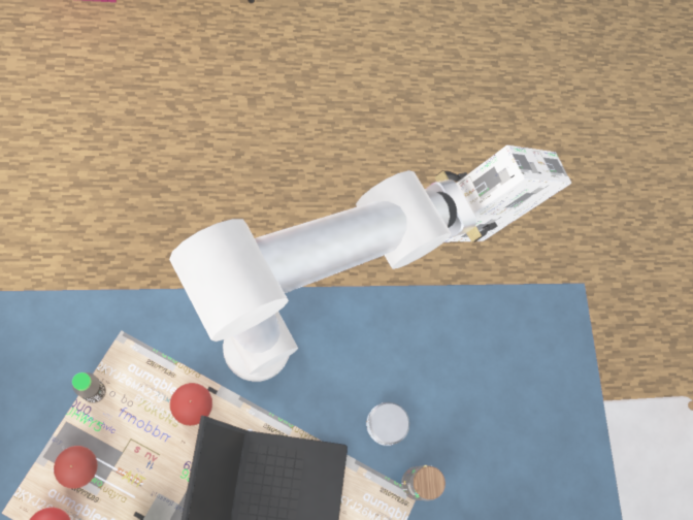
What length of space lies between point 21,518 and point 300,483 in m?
0.52

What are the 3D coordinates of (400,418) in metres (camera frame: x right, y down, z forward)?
(0.111, 0.324, 1.482)

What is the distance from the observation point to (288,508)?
4.641 feet

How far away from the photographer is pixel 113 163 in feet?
8.42

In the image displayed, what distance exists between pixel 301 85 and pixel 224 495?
5.948 ft

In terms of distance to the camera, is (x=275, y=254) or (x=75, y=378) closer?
(x=275, y=254)

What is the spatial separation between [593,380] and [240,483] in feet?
2.63

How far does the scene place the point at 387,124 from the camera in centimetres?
279.7

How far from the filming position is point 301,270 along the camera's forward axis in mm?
927

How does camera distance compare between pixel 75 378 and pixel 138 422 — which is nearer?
pixel 75 378

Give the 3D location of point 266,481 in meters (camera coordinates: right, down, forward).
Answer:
(-0.157, 0.434, 1.422)

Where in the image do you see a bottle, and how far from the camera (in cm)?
(89, 387), 131.2 cm

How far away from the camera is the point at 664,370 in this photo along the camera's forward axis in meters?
2.68

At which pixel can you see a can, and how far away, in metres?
(388, 423), 1.475 metres

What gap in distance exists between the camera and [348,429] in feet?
4.90

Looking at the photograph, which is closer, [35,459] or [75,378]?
[75,378]

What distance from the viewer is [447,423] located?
1.53m

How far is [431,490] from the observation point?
1379mm

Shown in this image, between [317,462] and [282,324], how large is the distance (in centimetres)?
30.3

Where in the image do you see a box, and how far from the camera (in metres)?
(510,186), 1.217 metres

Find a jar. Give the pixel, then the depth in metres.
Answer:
(423, 483), 1.381 metres
